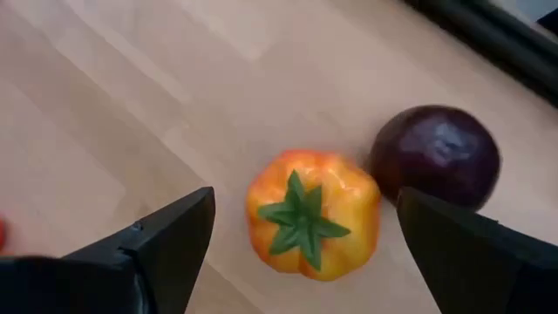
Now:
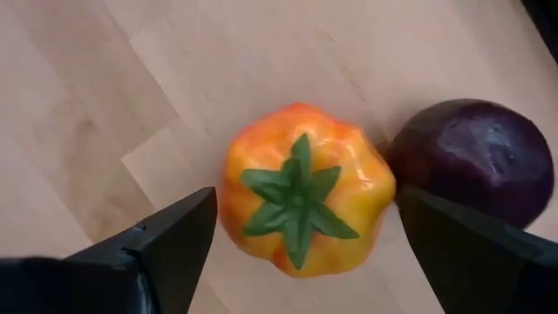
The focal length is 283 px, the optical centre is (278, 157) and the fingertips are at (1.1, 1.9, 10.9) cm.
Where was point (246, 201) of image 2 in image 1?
[266, 229]
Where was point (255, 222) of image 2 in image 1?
[277, 243]
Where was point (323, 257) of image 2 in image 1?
[334, 255]
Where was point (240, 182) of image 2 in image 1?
[258, 217]
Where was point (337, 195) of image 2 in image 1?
[331, 207]
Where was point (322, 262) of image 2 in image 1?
[335, 260]
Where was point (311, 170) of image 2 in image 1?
[304, 194]
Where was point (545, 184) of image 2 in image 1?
[488, 157]
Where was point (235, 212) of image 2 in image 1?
[260, 239]
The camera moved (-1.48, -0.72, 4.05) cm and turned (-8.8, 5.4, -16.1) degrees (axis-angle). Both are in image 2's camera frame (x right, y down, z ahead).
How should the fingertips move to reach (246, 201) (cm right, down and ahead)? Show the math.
In image 1: (266, 229)
Lens distortion: small
With the camera's turn undone = (266, 229) rotated by (8.8, -5.4, 16.1) degrees = (227, 175)
Parallax in y = 175 - 201 = -26 px
Pixels from centre = 175 - 157 = 18 px
Depth = (focal length · move down - pixels from centre · move ahead) / parallax = (283 · (-0.72) - 18 · 4.05) / (-26) = (-203.76 - 72.9) / (-26) = -276.66 / (-26) = 10.6 cm
Right of the camera = (x - centre x) · depth / focal length = (246 - 278) · 10.6 / 283 = -1.2 cm
Down from the camera = (y - centre y) · depth / focal length = (201 - 157) · 10.6 / 283 = 1.6 cm
From the fingertips = (right, down, depth) - fingertips = (-1.2, 1.6, 10.6) - (1.1, 1.9, 10.9) = (-2.3, -0.3, -0.3) cm
Would closing now pinch that exact spot? maybe
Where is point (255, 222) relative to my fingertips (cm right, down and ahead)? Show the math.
In image 1: (277, 243)
Lens distortion: small
With the camera's turn undone = (277, 243) rotated by (8.8, -5.4, 16.1) degrees = (234, 191)
Parallax in y = 191 - 222 = -31 px
Pixels from centre = 191 - 157 = 34 px
Depth = (focal length · move down - pixels from centre · move ahead) / parallax = (283 · (-0.72) - 34 · 4.05) / (-31) = (-203.76 - 137.7) / (-31) = -341.46 / (-31) = 11.0 cm
Right of the camera = (x - centre x) · depth / focal length = (255 - 278) · 11.0 / 283 = -0.9 cm
Down from the camera = (y - centre y) · depth / focal length = (222 - 157) · 11.0 / 283 = 2.5 cm
From the fingertips = (right, down, depth) - fingertips = (-0.9, 2.5, 11.0) - (1.1, 1.9, 10.9) = (-2.0, 0.6, 0.1) cm
Would closing now pinch that exact spot? yes
